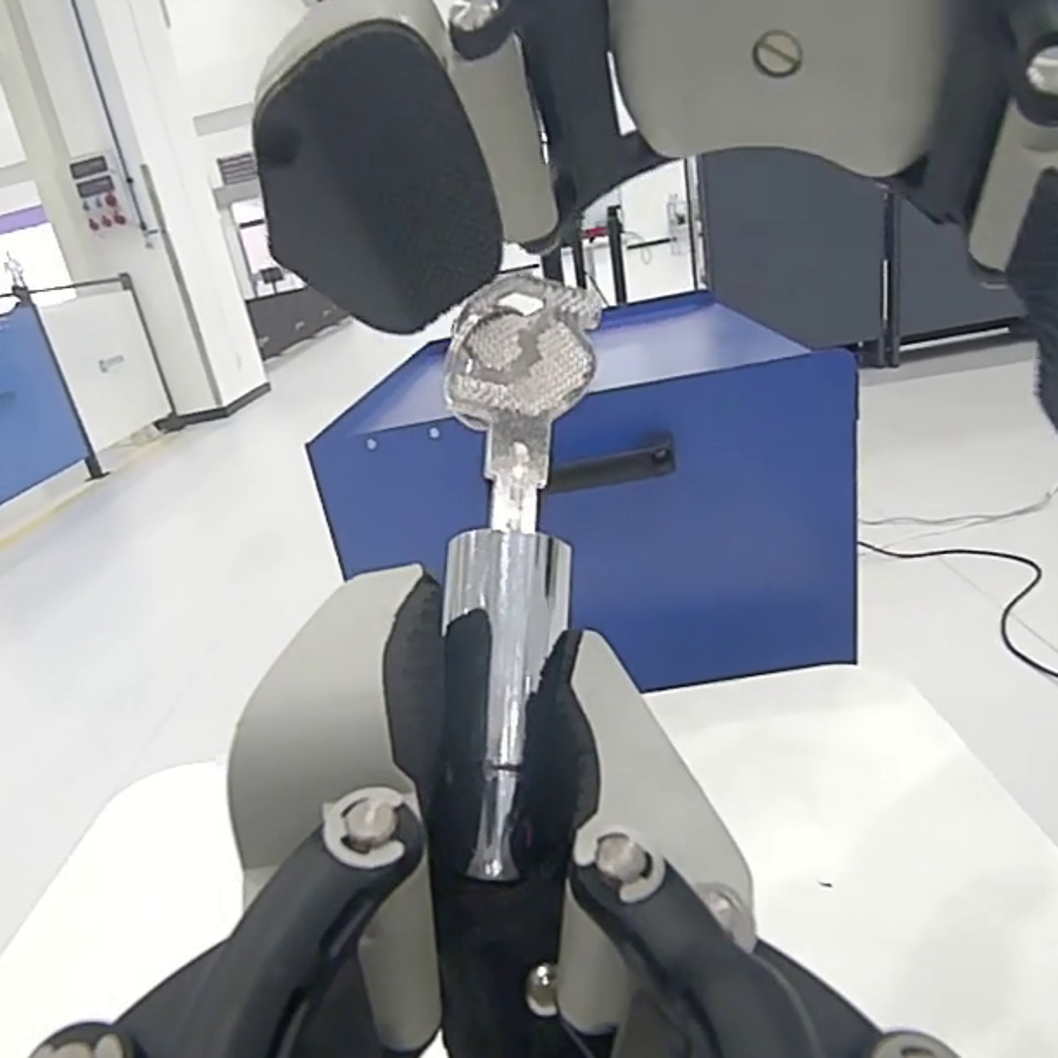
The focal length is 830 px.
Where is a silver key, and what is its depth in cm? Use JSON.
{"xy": [520, 352], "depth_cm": 14.0}
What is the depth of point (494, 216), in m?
0.16
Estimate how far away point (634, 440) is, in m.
0.60
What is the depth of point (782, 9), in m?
0.13
